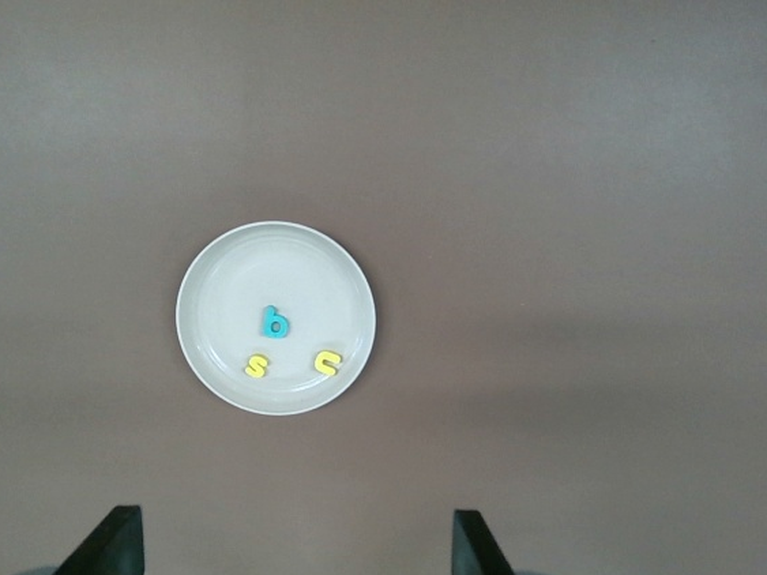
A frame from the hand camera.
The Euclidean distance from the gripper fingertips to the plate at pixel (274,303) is 39.1 cm.
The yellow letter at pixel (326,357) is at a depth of 55.1 cm.
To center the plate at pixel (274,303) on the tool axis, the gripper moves 5.0 cm to the left and 4.2 cm up.
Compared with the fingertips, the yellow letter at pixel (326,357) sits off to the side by 0.3 cm to the right.
